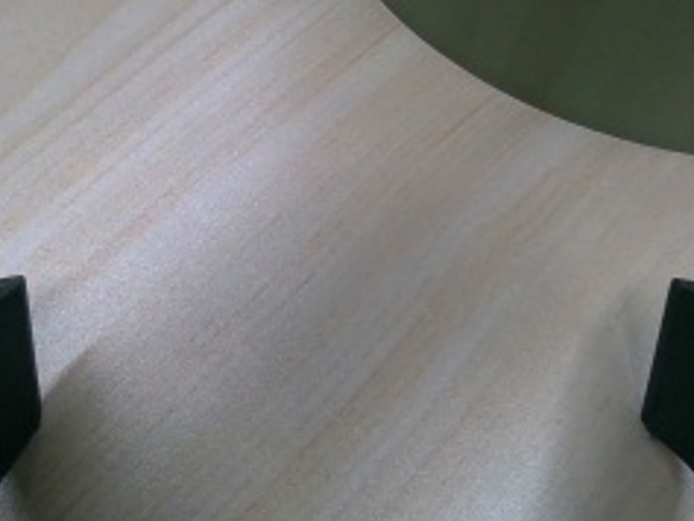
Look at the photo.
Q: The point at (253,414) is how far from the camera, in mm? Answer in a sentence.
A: The estimated depth of the point at (253,414) from the camera is 96 mm.
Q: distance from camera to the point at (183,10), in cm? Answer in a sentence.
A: Seen from the camera, the point at (183,10) lies at a depth of 13.2 cm.
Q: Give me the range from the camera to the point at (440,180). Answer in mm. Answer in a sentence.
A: From the lens, the point at (440,180) is about 118 mm away.
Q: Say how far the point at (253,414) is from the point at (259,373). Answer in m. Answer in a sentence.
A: A string stretched from the point at (253,414) to the point at (259,373) would measure 0.006 m.
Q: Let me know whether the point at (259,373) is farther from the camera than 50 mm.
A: Yes
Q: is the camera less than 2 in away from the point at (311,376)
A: No
